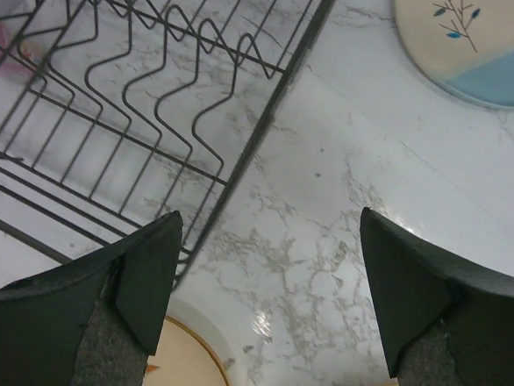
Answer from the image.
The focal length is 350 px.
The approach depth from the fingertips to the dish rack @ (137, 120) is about 16.4 cm.
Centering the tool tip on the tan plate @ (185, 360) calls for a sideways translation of 6.6 cm left.
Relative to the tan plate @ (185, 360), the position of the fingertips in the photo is higher.
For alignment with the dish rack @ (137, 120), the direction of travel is left.
